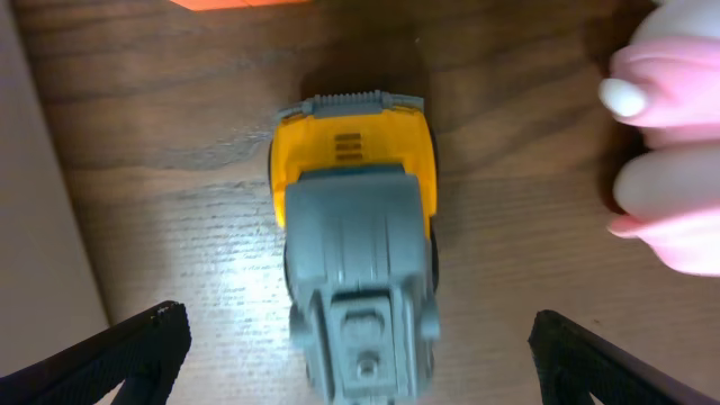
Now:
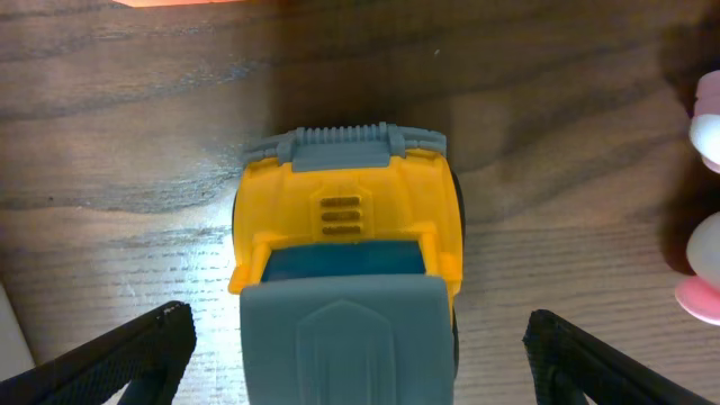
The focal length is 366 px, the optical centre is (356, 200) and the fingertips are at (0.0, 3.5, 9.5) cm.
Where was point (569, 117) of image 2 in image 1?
[520, 89]
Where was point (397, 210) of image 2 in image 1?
[387, 143]
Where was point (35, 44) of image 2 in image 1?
[116, 40]
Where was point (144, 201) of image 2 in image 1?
[194, 161]
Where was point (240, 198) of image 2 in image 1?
[276, 140]
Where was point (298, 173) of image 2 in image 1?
[319, 119]
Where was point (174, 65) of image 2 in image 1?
[220, 54]
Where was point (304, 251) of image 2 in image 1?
[323, 171]
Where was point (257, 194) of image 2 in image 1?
[289, 135]
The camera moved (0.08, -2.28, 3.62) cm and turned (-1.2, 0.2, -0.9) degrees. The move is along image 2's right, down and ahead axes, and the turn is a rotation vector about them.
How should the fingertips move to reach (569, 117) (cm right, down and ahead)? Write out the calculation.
Same point in image 1: (520, 89)
Lens distortion: small
With the camera's turn undone = (520, 89) rotated by (1.2, -0.2, 0.9) degrees = (521, 83)
Disparity in x = 521 - 569 = -48 px
Pixels from centre = 521 - 356 = 165 px
Depth = (focal length * move right - pixels from centre * move ahead) / disparity = (366 * 0.08 - 165 * 3.62) / (-48) = (29.28 - 597.3) / (-48) = -568.02 / (-48) = 11.8 cm
Right of the camera = (x - centre x) * depth / focal length = (569 - 356) * 11.8 / 366 = 6.9 cm
Down from the camera = (y - centre y) * depth / focal length = (117 - 200) * 11.8 / 366 = -2.7 cm
From the fingertips = (right, down, depth) - fingertips = (6.9, -2.7, 11.8) - (0.0, 3.5, 9.5) = (6.9, -6.2, 2.3) cm
Would the fingertips close on that exact spot? no
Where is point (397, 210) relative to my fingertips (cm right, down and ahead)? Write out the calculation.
Same point in image 1: (387, 143)
Lens distortion: small
With the camera's turn undone = (387, 143) rotated by (1.2, -0.2, 0.9) degrees = (387, 136)
Disparity in y = 136 - 210 = -74 px
Pixels from centre = 136 - 200 = -64 px
Depth = (focal length * move down - pixels from centre * move ahead) / disparity = (366 * (-2.28) - (-64) * 3.62) / (-74) = (-834.48 - (-231.68)) / (-74) = -602.8 / (-74) = 8.1 cm
Right of the camera = (x - centre x) * depth / focal length = (397 - 356) * 8.1 / 366 = 0.9 cm
Down from the camera = (y - centre y) * depth / focal length = (210 - 200) * 8.1 / 366 = 0.2 cm
From the fingertips = (right, down, depth) - fingertips = (0.9, 0.2, 8.1) - (0.0, 3.5, 9.5) = (0.9, -3.3, -1.4) cm
Would the fingertips close on that exact spot? no
